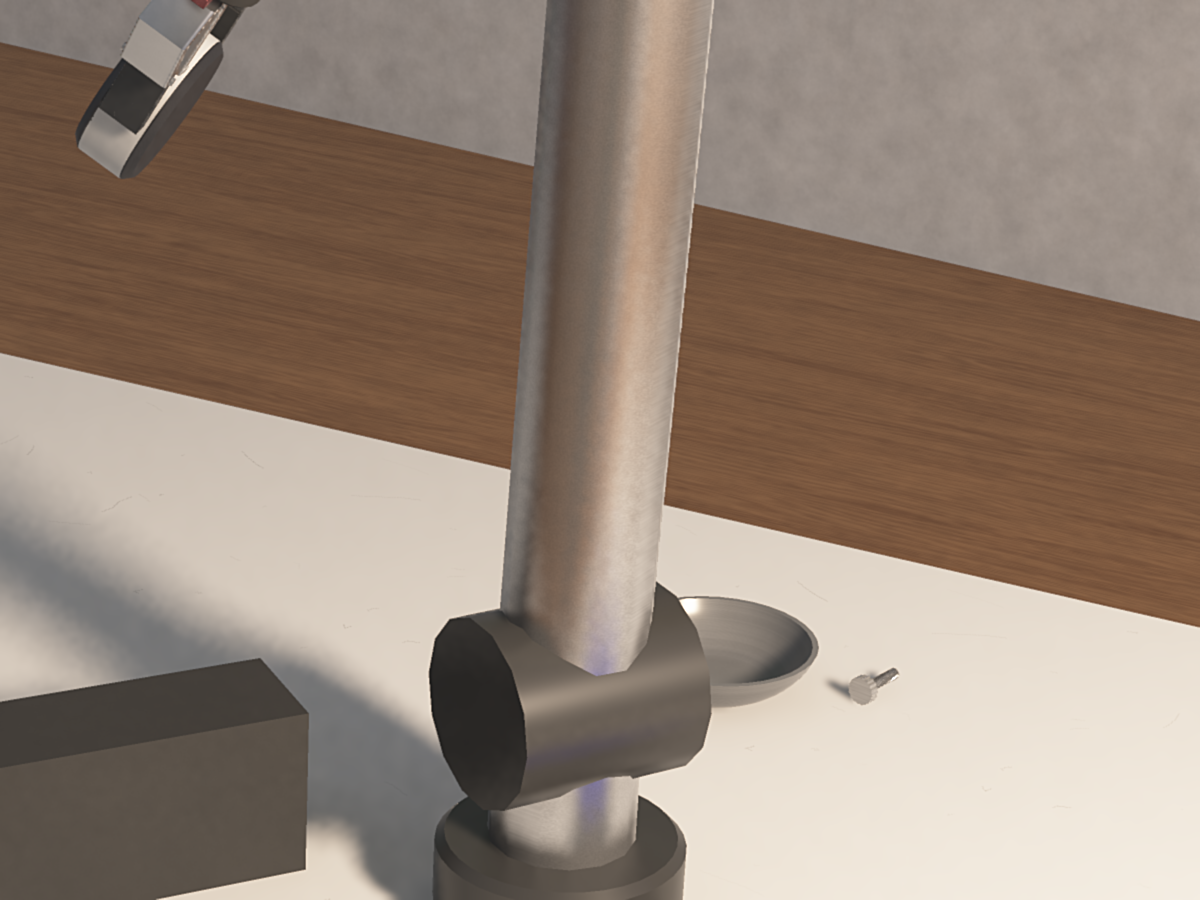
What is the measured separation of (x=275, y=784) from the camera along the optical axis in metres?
1.368

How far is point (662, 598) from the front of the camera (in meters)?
1.334

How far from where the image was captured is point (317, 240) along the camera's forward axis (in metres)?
4.494

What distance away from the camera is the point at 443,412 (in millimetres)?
3923

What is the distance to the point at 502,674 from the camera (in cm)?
129.1

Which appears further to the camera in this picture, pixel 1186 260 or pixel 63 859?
pixel 1186 260

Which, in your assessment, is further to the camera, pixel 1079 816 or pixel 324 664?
pixel 324 664

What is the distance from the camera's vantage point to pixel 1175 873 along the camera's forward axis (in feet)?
4.692

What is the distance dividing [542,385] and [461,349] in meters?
2.879

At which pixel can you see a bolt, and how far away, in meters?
[869,686], 1.560 meters

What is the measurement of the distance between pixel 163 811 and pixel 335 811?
0.375 feet

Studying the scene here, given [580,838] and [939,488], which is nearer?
[580,838]

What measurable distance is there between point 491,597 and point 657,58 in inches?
20.66

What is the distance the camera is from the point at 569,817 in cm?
132.5

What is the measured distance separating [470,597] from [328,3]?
342.2cm

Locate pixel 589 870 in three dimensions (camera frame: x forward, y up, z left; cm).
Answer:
(133.5, -17.5, 0.4)

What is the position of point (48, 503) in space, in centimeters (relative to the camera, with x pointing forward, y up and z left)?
(173.9, -2.9, 30.0)

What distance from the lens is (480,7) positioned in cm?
483.0
